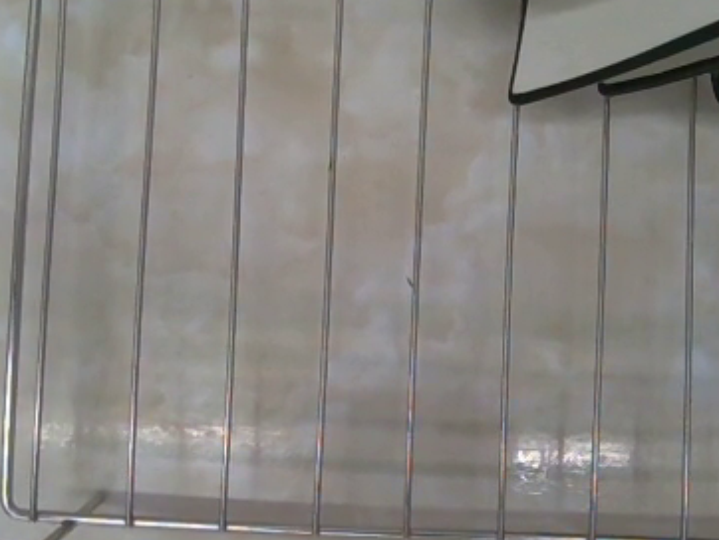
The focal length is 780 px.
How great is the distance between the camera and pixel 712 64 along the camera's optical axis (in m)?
0.21

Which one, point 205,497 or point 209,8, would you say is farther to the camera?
point 209,8

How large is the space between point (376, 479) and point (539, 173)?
124 mm

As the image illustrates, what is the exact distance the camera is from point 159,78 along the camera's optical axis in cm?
29.3

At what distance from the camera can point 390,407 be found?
27.5 centimetres

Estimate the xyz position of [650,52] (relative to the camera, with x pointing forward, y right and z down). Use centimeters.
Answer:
(20.6, 7.7, -5.7)

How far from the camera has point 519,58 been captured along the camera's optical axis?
0.25m

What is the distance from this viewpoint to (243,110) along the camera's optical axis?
28.9cm

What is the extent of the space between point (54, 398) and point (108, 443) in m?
0.03

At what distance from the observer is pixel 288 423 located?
27.6 cm

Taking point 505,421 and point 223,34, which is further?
point 223,34

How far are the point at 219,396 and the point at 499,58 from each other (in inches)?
6.22

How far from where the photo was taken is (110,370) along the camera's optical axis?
0.28 m

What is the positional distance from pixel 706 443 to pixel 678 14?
151mm

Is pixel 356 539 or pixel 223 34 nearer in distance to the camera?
pixel 356 539

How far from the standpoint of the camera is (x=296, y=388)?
0.909 ft

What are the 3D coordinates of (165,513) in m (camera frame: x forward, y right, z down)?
(0.274, -0.068, 0.086)

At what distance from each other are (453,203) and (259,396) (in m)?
0.10

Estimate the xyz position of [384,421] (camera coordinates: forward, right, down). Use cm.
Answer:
(27.4, 0.9, 5.4)

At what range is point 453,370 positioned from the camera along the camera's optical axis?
0.28 m

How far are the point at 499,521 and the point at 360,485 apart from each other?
1.99 inches
